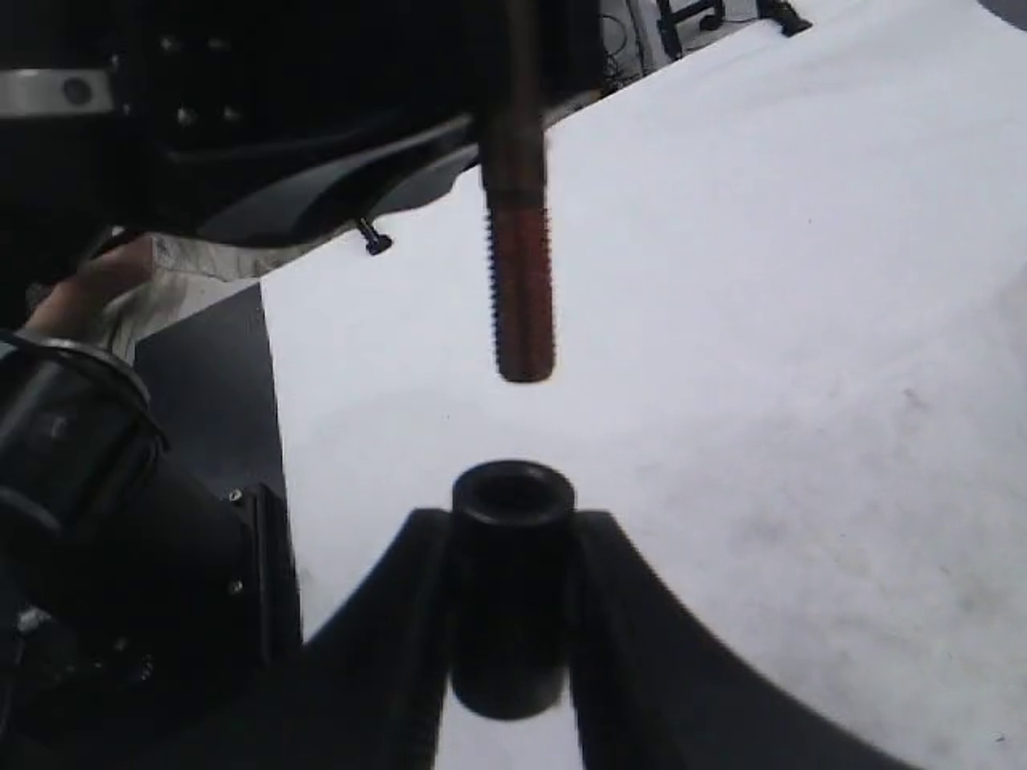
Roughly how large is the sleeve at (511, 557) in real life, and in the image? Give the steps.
Real size ≈ 3.7 cm
Endpoints: (505, 721), (515, 461)
Size in the image = √((515 − 505)² + (721 − 461)²) = 260 px
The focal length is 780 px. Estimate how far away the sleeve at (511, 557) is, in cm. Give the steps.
Distance = focal length × real size ÷ size in the image = 780 × 3.7 ÷ 260 = 11.1 cm
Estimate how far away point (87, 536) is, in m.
0.379
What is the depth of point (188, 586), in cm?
42.8
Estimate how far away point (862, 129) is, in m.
0.547
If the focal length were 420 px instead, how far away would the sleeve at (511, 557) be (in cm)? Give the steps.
Distance = focal length × real size ÷ size in the image = 420 × 3.7 ÷ 260 = 6.0 cm
